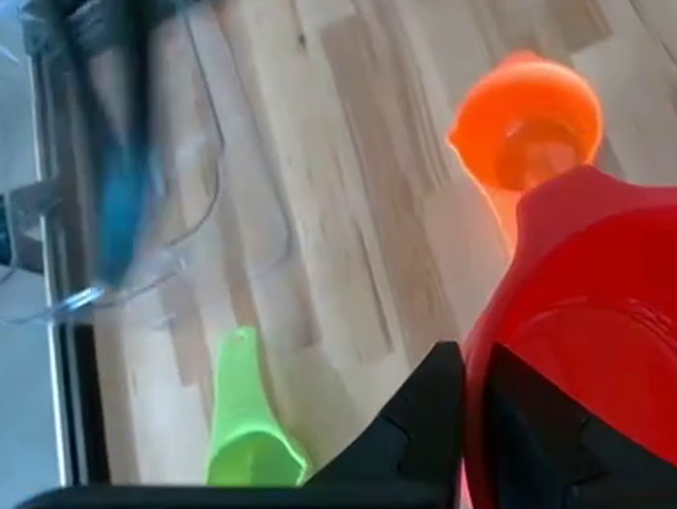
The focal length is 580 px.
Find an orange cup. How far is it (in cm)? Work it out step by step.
Pixel: (529, 132)
Edge pixels: (478, 184), (578, 74)
Apparent size = √((578 − 478)² + (184 − 74)²) = 149 px
Real size ≈ 8.5 cm
Distance from the camera = focal length × real size ÷ apparent size = 580 × 8.5 ÷ 149 = 33.1 cm
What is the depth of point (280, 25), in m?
0.47
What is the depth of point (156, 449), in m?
0.41
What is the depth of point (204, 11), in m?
0.50
